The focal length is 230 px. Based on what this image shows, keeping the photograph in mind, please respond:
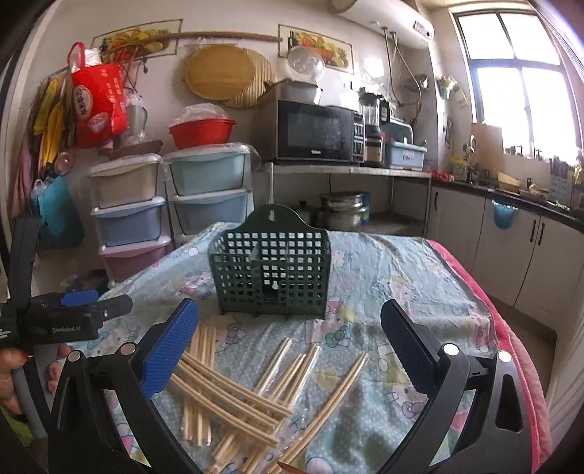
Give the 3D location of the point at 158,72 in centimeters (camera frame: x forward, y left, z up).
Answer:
(77.2, 68.6, 88.1)

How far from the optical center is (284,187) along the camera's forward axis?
128.6 centimetres

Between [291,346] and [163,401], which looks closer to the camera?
[163,401]

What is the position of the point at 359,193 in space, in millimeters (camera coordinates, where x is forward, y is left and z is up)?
(1231, -399, 268)

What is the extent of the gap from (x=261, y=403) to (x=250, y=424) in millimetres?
27

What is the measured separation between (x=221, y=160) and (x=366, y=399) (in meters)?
0.830

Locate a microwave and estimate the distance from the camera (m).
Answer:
(314, 131), 0.887 m

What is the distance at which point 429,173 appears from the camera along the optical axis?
4.141 feet

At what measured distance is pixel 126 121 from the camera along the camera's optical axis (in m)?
0.736

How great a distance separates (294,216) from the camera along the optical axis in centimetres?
36.1

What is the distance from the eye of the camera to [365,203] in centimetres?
122.2

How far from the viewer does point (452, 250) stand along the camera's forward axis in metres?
1.237

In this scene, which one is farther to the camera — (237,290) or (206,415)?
(237,290)

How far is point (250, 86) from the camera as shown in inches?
38.84

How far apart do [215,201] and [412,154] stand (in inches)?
48.61

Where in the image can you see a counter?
(529, 255)

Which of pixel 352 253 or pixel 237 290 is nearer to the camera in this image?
pixel 237 290

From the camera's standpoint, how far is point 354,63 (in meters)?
1.209

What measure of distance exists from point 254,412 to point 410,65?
2326 millimetres
